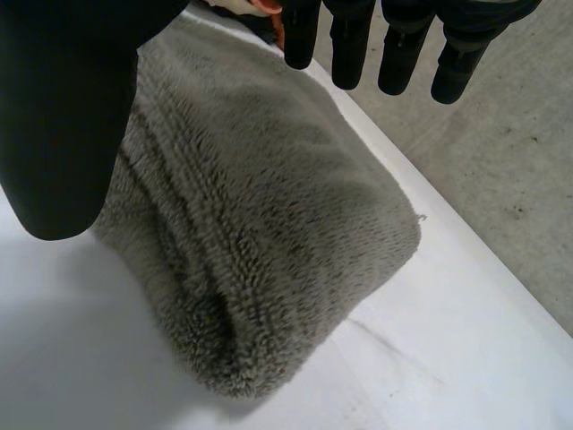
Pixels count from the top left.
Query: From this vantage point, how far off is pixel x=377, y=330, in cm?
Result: 21.1 centimetres from the camera.
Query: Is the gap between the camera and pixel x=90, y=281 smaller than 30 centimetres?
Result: yes
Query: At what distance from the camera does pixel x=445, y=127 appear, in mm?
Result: Looks like 651 millimetres.
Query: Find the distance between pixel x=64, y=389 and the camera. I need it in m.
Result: Roughly 0.102 metres from the viewpoint.
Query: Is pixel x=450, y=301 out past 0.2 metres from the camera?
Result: yes
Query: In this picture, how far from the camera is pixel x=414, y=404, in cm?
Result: It's about 18.5 centimetres away.
